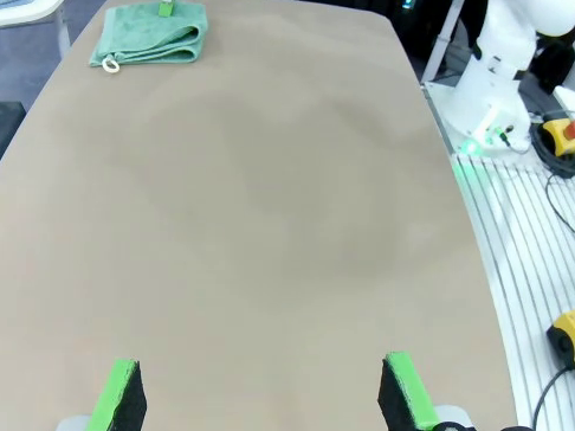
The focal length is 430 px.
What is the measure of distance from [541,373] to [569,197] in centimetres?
45.0

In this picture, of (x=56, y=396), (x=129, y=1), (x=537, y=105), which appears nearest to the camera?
(x=56, y=396)

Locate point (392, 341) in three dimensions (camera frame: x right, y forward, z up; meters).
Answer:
(0.100, 0.387, -0.118)

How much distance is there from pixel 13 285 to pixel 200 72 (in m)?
0.408

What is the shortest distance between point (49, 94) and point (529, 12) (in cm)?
79.2

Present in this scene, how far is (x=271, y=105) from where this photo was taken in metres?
0.584

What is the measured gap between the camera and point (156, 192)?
18.13 inches

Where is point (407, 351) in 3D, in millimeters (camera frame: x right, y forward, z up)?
(115, 383, -127)

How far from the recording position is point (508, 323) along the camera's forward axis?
0.582 m

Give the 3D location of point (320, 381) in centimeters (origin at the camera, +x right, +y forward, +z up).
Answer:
(3.0, 35.4, -14.4)

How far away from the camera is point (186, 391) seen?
1.086 ft

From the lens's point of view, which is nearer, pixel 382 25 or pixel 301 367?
pixel 301 367

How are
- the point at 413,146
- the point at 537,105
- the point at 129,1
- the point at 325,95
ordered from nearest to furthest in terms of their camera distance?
1. the point at 413,146
2. the point at 325,95
3. the point at 129,1
4. the point at 537,105

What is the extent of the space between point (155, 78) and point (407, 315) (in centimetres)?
47.7

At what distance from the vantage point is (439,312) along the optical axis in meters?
0.416

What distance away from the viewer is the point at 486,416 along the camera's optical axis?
348mm

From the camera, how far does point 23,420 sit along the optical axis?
0.285 m

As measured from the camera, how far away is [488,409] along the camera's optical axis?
1.158 feet

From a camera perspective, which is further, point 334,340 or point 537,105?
point 537,105

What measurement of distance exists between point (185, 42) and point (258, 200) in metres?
0.329

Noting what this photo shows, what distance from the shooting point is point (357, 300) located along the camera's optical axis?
1.349ft

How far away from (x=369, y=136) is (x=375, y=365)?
0.317 meters

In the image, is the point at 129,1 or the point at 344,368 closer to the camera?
the point at 344,368
